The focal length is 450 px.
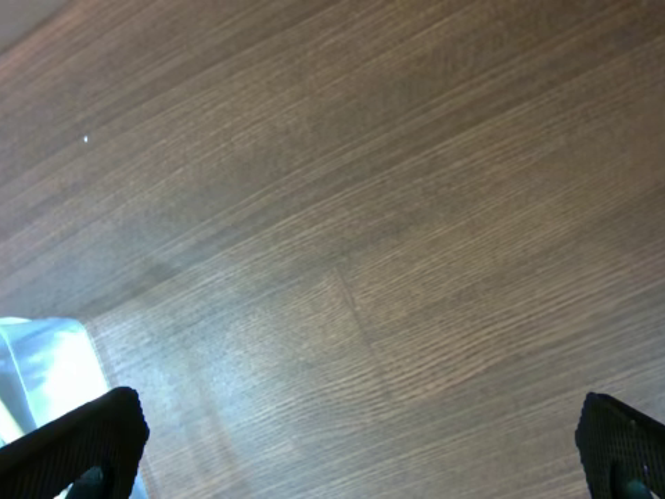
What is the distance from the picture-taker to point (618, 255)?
25.6 centimetres

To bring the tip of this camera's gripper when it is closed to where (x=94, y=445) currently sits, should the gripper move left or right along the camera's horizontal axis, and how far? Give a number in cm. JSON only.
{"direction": "left", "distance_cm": 4.7}

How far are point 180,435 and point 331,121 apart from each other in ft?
0.799

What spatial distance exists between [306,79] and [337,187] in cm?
7.9

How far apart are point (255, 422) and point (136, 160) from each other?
20.9 cm

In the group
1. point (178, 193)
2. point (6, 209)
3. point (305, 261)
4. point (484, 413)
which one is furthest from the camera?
point (6, 209)

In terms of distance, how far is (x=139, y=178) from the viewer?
13.40 inches

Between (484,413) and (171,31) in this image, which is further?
(171,31)

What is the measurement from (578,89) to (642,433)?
0.835 ft

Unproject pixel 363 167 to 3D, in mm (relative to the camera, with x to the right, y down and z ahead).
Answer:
(21, -55, 298)

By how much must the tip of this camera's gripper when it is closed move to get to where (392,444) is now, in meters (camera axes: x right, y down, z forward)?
(0.033, 0.090, 0.190)

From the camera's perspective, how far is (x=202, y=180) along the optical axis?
0.327m

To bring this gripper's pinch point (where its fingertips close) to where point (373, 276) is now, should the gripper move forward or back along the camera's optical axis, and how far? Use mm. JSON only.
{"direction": "forward", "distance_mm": 198}

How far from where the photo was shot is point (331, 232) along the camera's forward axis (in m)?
0.301

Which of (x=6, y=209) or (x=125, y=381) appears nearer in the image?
(x=125, y=381)

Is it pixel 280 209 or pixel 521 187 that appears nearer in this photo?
pixel 521 187

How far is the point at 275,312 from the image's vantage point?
30.9 cm

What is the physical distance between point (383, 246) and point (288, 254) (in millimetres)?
65

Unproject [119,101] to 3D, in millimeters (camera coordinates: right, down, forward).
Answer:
(-160, -112, 348)

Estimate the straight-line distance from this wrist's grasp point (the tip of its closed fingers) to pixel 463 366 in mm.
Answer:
200

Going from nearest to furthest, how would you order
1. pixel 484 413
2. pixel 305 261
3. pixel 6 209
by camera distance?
pixel 484 413
pixel 305 261
pixel 6 209

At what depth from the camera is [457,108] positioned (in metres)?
0.284

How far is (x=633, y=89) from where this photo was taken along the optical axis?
258 millimetres

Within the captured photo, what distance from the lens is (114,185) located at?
34.5cm

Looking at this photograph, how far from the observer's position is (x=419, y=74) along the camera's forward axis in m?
0.292

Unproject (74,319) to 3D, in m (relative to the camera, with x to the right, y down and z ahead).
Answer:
(-0.194, 0.053, 0.348)

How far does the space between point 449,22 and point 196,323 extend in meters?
0.267
